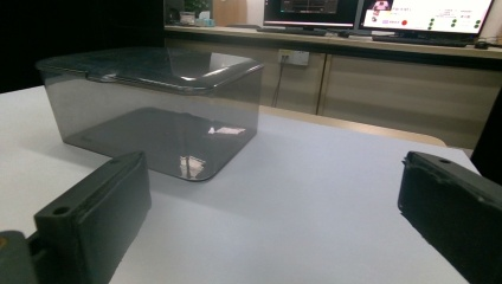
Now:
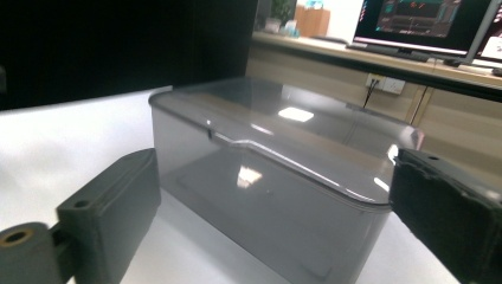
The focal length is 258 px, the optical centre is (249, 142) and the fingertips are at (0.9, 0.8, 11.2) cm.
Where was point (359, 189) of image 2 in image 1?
[188, 84]
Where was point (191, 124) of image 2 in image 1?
[71, 73]
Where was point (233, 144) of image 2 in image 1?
[104, 79]
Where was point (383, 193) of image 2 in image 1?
[207, 82]
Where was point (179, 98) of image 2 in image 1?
[62, 59]
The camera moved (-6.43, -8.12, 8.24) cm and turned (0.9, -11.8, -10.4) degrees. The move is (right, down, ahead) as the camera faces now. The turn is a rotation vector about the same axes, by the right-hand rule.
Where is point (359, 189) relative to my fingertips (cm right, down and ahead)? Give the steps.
Match in image 1: (188, 84)
Lens distortion: small
With the camera's turn undone = (188, 84) rotated by (-0.9, 11.8, 10.4) degrees = (253, 84)
Disparity in x = 253 - 359 = -106 px
Pixels from centre = 253 - 249 = 4 px
Depth = (focal length * move right - pixels from centre * move ahead) / disparity = (258 * (-6.43) - 4 * 8.24) / (-106) = (-1658.94 - 32.96) / (-106) = -1691.9 / (-106) = 16.0 cm
Right of the camera = (x - centre x) * depth / focal length = (359 - 249) * 16.0 / 258 = 6.8 cm
Down from the camera = (y - centre y) * depth / focal length = (189 - 142) * 16.0 / 258 = 2.9 cm
From the fingertips = (right, down, depth) - fingertips = (6.8, 2.9, 16.0) - (0.9, 0.8, 11.2) = (5.9, 2.1, 4.8) cm
Between the fingers? no
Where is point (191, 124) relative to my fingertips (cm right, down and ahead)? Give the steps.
Match in image 1: (71, 73)
Lens distortion: small
With the camera's turn undone = (71, 73) rotated by (-0.9, 11.8, 10.4) degrees = (154, 61)
Disparity in y = 61 - 124 = -63 px
Pixels from centre = 61 - 142 = -81 px
Depth = (focal length * move down - pixels from centre * move ahead) / disparity = (258 * (-8.12) - (-81) * 8.24) / (-63) = (-2094.96 - (-667.44)) / (-63) = -1427.52 / (-63) = 22.7 cm
Right of the camera = (x - centre x) * depth / focal length = (191 - 249) * 22.7 / 258 = -5.1 cm
Down from the camera = (y - centre y) * depth / focal length = (124 - 142) * 22.7 / 258 = -1.6 cm
From the fingertips = (right, down, depth) - fingertips = (-5.1, -1.6, 22.7) - (0.9, 0.8, 11.2) = (-6.0, -2.4, 11.5) cm
Between the fingers? no
